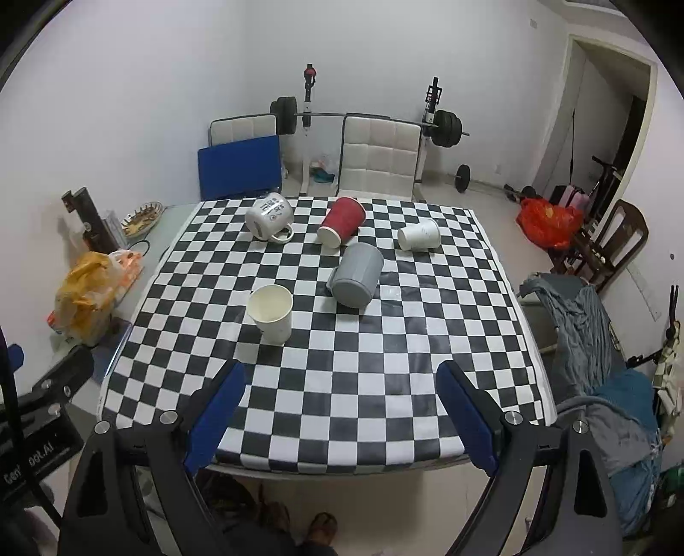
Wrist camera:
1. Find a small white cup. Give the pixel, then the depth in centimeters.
<420, 234>, 56.7 centimetres
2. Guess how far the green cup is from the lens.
No green cup in this image
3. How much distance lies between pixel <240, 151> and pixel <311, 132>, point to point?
112.0 centimetres
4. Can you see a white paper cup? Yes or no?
Yes
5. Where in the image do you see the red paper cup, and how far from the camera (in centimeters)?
<342, 223>, 56.5 centimetres
